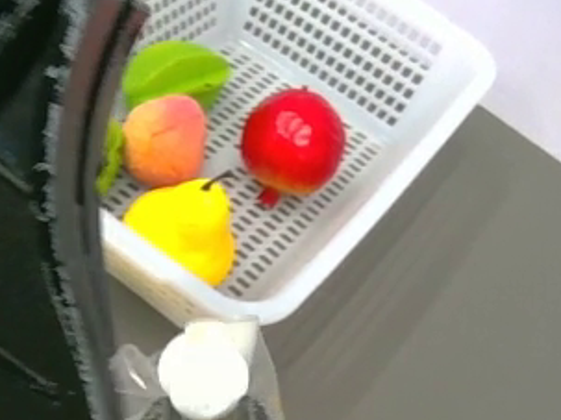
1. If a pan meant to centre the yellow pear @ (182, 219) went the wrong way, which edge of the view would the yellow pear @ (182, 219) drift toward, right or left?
left
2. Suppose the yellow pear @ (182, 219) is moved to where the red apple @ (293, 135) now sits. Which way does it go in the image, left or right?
right
